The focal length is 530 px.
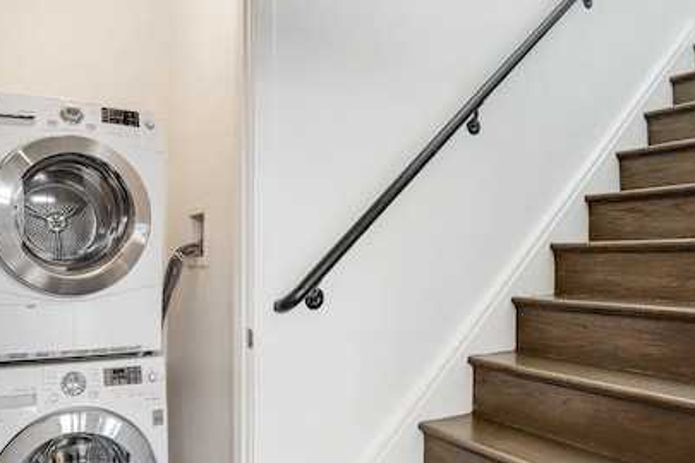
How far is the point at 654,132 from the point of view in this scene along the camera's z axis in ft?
8.71

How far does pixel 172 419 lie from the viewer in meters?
2.71

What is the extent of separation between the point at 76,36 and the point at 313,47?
1731 millimetres

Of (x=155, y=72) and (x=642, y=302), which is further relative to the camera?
(x=155, y=72)

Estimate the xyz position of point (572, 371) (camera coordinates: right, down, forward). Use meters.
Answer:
(0.71, 0.45, 1.75)

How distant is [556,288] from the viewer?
2.29 m

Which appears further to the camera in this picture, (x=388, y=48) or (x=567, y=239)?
(x=567, y=239)

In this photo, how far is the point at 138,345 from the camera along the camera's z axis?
182 cm

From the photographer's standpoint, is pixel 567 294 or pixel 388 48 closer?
pixel 388 48

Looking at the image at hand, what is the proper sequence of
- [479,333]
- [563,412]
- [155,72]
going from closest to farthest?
[563,412] → [479,333] → [155,72]

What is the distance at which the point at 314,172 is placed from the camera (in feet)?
5.69

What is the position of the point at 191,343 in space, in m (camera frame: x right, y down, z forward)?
(-0.75, 0.54, 2.46)

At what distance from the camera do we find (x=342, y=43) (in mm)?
1813

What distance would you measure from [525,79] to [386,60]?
0.69m

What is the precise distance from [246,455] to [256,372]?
0.26m

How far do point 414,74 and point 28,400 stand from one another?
1709 millimetres

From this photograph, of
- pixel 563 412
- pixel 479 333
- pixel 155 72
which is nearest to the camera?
pixel 563 412

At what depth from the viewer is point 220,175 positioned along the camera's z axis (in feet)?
7.14

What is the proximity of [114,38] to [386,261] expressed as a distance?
6.84 ft

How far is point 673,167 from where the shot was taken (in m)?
2.39

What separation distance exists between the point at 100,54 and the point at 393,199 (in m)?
1.99

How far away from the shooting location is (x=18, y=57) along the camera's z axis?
260cm

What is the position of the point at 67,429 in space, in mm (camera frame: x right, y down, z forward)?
(-916, 649, 1607)
